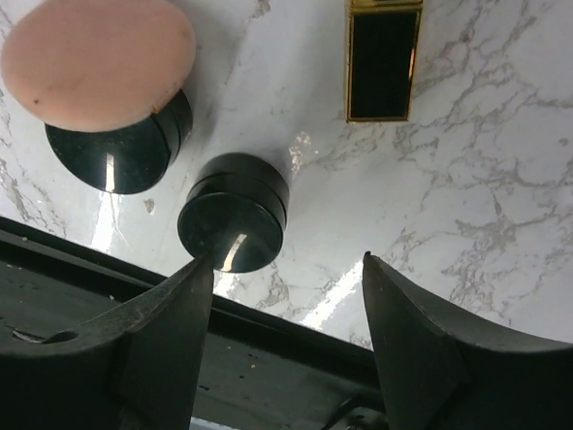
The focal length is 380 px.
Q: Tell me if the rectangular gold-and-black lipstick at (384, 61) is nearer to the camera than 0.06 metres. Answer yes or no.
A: No
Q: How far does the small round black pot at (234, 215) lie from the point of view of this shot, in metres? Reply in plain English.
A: The small round black pot at (234, 215) lies at roughly 0.153 metres from the camera.
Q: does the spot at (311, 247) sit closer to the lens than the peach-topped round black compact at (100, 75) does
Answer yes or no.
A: No
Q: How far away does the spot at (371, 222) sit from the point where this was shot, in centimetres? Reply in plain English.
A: The spot at (371, 222) lies at roughly 19.0 centimetres from the camera.
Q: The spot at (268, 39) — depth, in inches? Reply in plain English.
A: The spot at (268, 39) lies at roughly 5.6 inches from the camera.
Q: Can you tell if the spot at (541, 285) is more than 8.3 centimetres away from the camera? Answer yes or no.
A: Yes
